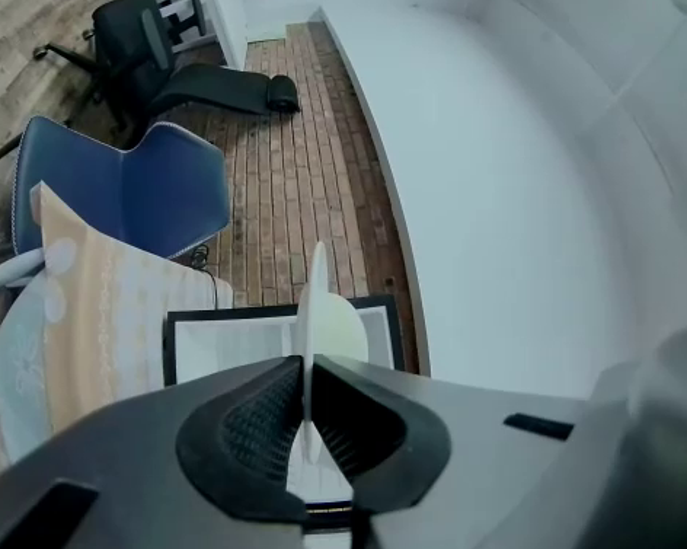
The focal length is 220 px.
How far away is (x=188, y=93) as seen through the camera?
62.8 cm

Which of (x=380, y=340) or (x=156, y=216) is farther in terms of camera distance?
(x=156, y=216)

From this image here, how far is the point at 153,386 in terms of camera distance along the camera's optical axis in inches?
12.47

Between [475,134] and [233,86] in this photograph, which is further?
[475,134]

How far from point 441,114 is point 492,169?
36.8cm

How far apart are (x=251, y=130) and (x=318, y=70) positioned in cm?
68.8

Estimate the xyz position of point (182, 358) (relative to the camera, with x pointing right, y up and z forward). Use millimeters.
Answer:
(-322, -184, 367)

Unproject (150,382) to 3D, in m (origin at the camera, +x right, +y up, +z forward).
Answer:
(-0.364, -0.226, 0.311)

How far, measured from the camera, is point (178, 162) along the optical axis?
53.7 centimetres

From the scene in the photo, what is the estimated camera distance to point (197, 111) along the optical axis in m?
0.937

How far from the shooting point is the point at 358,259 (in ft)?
2.857

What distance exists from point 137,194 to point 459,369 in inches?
49.17

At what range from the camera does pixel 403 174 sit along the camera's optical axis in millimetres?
812

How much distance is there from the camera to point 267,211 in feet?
2.841

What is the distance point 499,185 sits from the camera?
0.854m

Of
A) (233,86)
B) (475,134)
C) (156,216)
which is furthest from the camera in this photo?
(475,134)

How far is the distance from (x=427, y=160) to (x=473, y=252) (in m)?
0.414

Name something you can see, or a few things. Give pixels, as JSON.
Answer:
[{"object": "plate", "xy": [316, 306]}, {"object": "cloth-covered table", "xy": [89, 321]}]
